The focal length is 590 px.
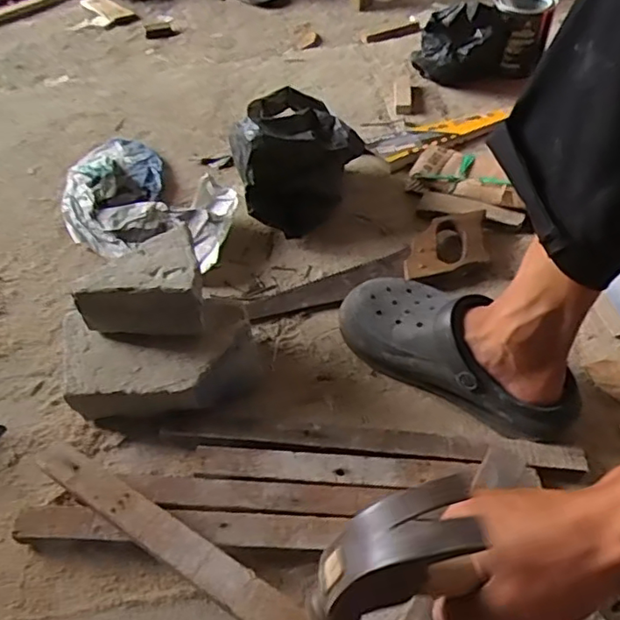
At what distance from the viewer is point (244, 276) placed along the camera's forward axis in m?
0.792

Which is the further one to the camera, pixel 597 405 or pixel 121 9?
pixel 121 9

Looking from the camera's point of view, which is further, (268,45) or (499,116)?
(268,45)

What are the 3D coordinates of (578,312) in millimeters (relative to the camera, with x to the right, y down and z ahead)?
(242, 2, 532)

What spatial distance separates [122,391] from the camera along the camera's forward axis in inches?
23.81

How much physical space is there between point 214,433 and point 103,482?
0.128 meters

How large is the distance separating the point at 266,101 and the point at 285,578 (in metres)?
0.627

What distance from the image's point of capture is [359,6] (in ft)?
4.622

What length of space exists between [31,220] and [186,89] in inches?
16.19

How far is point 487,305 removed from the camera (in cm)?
60.2

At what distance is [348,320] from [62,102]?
76.1 cm

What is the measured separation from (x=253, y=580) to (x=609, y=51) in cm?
47.1

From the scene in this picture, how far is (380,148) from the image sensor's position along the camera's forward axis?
94.4 centimetres

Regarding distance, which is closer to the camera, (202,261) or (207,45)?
(202,261)

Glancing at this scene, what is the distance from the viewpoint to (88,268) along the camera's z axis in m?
0.817

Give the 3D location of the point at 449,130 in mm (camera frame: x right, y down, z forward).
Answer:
(232, -299, 980)

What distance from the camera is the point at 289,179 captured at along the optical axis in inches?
30.61

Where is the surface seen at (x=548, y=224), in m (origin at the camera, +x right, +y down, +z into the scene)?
(0.199, -0.071, 0.494)

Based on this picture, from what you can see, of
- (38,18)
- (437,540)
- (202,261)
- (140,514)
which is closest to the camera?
(437,540)

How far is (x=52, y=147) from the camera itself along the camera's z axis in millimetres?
1005

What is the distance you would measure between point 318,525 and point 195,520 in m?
0.116

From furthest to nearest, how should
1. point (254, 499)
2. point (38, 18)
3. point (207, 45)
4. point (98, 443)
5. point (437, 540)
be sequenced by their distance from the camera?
point (38, 18)
point (207, 45)
point (98, 443)
point (254, 499)
point (437, 540)

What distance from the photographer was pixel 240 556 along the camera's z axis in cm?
54.9
